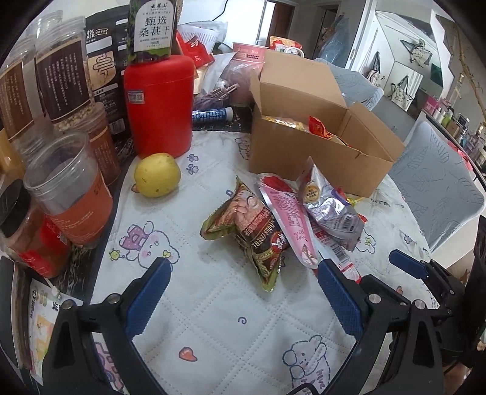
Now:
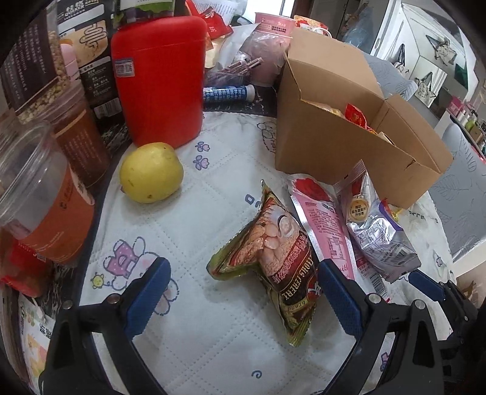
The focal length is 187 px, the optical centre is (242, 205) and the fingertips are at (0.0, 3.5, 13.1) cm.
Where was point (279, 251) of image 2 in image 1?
[248, 215]
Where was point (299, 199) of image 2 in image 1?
[265, 189]
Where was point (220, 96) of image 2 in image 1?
[204, 118]
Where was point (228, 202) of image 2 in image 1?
[214, 195]
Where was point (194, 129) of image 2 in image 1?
[186, 144]
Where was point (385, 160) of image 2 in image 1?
[336, 156]
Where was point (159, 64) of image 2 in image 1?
[162, 96]
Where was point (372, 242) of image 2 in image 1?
[325, 215]
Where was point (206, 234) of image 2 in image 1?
[198, 215]
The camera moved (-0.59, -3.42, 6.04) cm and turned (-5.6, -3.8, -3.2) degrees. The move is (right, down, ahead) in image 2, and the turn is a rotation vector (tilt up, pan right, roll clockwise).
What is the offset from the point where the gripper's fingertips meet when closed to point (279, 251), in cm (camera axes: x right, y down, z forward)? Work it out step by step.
Same point in image 1: (248, 215)
Lens distortion: small
Corrected for the turn = (248, 215) rotated by (5.6, 3.8, 3.2) degrees = (260, 197)
Disparity in y = 197 - 251 = -54 px
Pixels from centre = 197 - 205 = -8 px
Depth = (focal length * move down - pixels from centre * move ahead) / disparity = (187 * (-3.42) - (-8) * 6.04) / (-54) = (-639.54 - (-48.32)) / (-54) = -591.22 / (-54) = 10.9 cm
Right of the camera ~ 2.3 cm
Down from the camera ~ 2.8 cm
From the fingertips = (right, down, depth) - fingertips = (2.3, 2.8, 10.9) - (0.0, 3.5, 13.1) = (2.3, -0.7, -2.2) cm
Between the fingers? maybe
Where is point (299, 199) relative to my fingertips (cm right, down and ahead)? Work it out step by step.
Same point in image 1: (265, 189)
Lens distortion: small
Corrected for the turn = (265, 189) rotated by (5.6, 3.8, 3.2) degrees = (280, 172)
Disparity in y = 172 - 199 = -27 px
Pixels from centre = 172 - 205 = -33 px
Depth = (focal length * move down - pixels from centre * move ahead) / disparity = (187 * (-3.42) - (-33) * 6.04) / (-27) = (-639.54 - (-199.32)) / (-27) = -440.22 / (-27) = 16.3 cm
Right of the camera ~ 5.2 cm
Down from the camera ~ -0.6 cm
From the fingertips = (right, down, depth) - fingertips = (5.2, -0.6, 16.3) - (0.0, 3.5, 13.1) = (5.2, -4.1, 3.2) cm
Between the fingers? no
